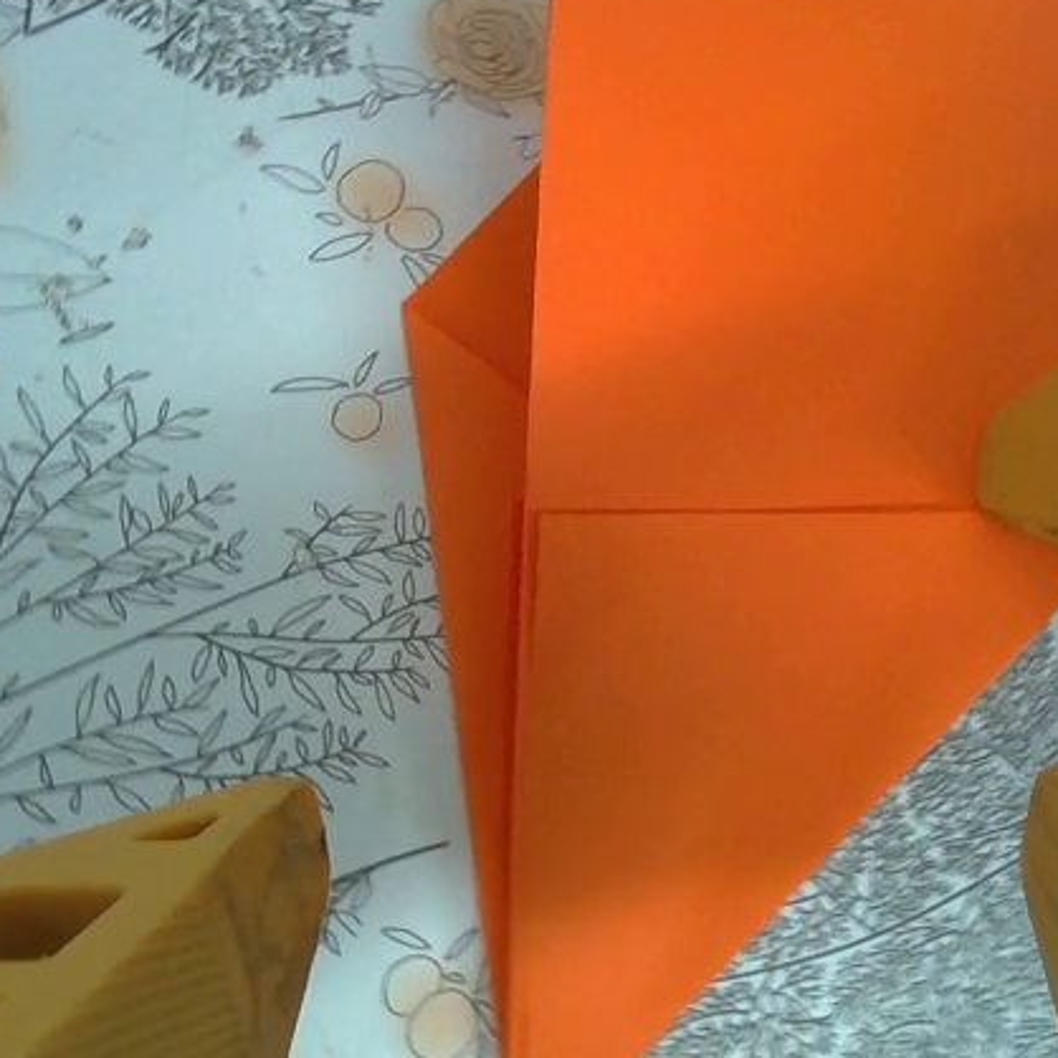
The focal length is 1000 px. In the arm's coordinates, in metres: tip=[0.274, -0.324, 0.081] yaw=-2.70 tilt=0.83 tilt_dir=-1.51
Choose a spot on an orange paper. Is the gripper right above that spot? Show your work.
Orange paper: pixel (717, 363)
Where the gripper would land: (553, 808)
Gap right in the image ≈ 0.018 m
Gap up in the image ≈ 0.059 m
Image right, in the arm's axes = (cos(yaw), sin(yaw)) = (cos(-2.70), sin(-2.70)) = (-0.904, -0.427)
Image up, in the arm's axes = (-sin(yaw), cos(yaw)) = (0.427, -0.904)
Move = gap right · image right + gap up · image up = 0.018 · (-0.904, -0.427) + 0.059 · (0.427, -0.904) = (0.009, -0.061) m
Target = tip + move = (0.274, -0.324) + (0.009, -0.061) = (0.283, -0.385) m
Distance to move = √(0.009² + (-0.061)²) = 0.062 m
Lined up (within 0.02 m)? 0.062 ≥ 0.02, so no
